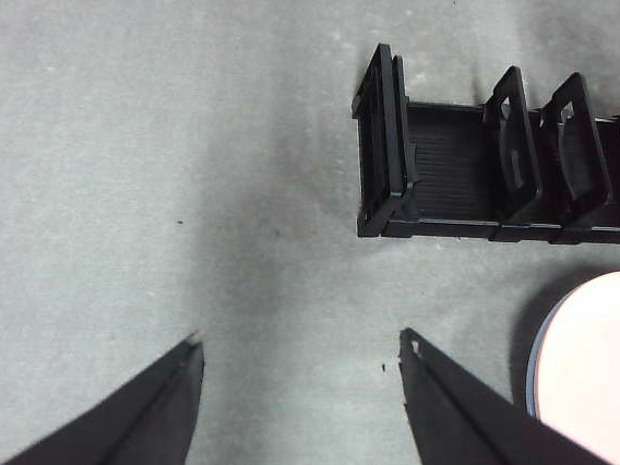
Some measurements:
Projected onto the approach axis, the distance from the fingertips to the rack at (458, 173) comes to 30.1 centimetres.
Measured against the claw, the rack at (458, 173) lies right.
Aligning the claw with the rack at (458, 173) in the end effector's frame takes 13.0 centimetres right and 3.2 centimetres down.
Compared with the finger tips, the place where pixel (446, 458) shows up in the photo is lower.
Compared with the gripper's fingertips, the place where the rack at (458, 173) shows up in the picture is higher.
